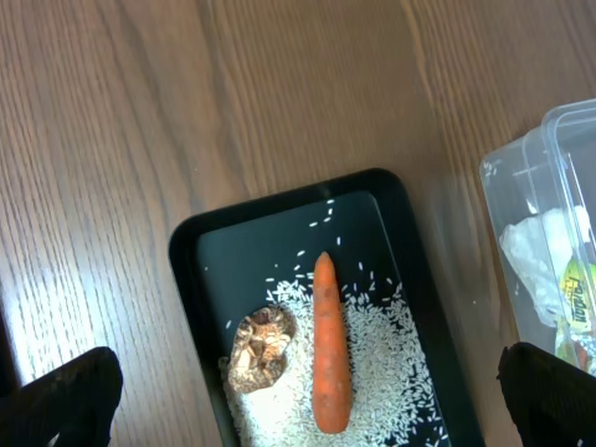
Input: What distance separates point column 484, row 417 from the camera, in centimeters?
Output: Roughly 35.2 centimeters from the viewpoint.
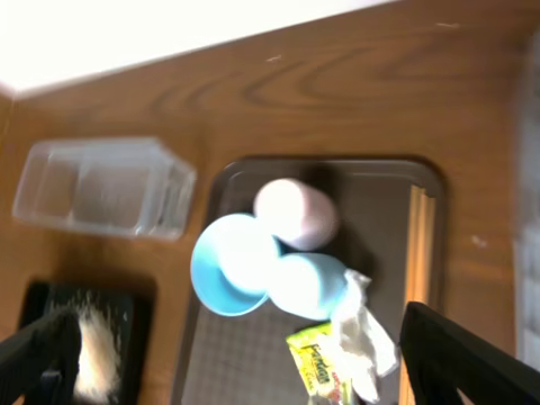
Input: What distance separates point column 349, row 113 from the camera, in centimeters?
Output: Roughly 47.1 centimeters from the viewpoint.
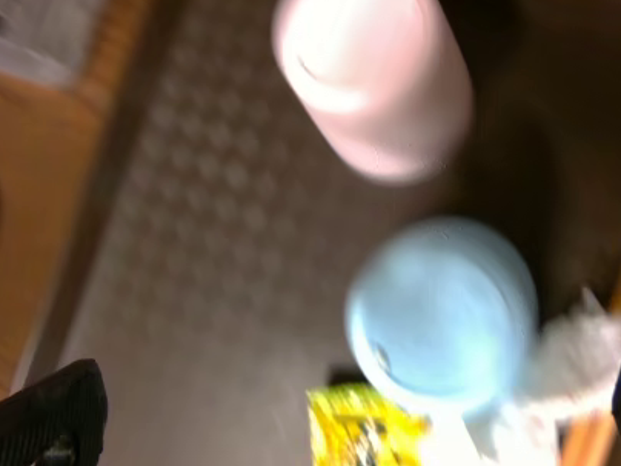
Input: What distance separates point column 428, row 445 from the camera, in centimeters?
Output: Roughly 19.4 centimeters from the viewpoint.
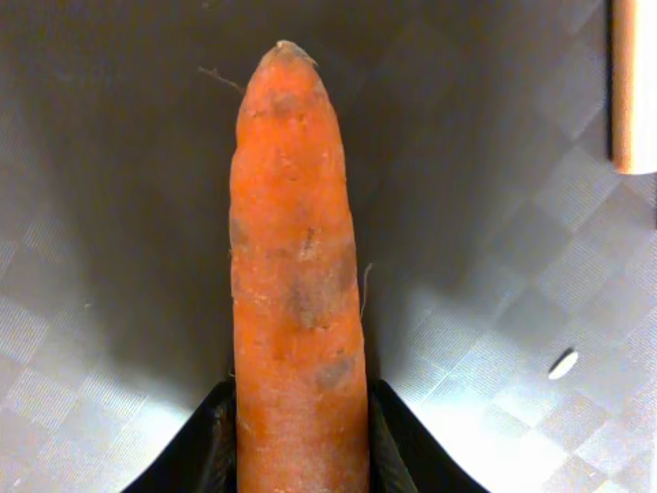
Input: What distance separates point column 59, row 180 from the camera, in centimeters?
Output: Roughly 7.9 centimeters from the viewpoint.
